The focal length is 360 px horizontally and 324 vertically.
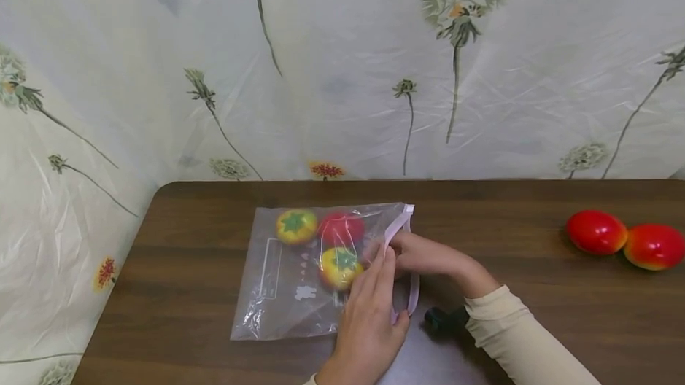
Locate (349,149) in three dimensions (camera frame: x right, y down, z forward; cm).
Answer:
(1.1, -8.2, 63.1)

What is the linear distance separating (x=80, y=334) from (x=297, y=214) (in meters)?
0.40

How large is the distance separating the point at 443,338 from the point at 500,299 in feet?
0.43

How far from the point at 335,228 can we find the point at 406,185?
0.24 m

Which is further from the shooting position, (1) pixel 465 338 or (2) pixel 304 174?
(2) pixel 304 174

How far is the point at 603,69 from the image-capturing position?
1.677 ft

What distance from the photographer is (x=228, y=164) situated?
0.67 meters

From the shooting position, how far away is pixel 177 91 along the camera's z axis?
0.52m

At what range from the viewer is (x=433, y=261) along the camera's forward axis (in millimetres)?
489

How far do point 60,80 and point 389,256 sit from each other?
1.738 ft

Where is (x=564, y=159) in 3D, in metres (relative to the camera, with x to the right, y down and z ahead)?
(0.365, -0.060, 0.662)

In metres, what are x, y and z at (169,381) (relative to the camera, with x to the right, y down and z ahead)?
(-0.243, 0.297, 0.478)

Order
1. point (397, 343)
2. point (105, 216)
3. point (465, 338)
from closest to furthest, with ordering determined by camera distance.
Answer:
1. point (397, 343)
2. point (465, 338)
3. point (105, 216)

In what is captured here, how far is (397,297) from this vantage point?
1.802 ft

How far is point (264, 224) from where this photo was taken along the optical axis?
2.033 feet

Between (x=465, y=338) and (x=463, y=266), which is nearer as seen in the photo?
(x=463, y=266)

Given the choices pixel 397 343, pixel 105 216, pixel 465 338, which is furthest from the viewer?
pixel 105 216

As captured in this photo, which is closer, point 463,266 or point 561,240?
point 463,266

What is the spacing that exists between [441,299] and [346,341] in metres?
0.20

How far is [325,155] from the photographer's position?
645 millimetres

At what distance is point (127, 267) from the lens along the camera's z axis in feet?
1.98

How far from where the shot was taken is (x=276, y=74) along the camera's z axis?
0.51 m

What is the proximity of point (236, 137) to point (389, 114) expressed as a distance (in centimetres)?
25.7
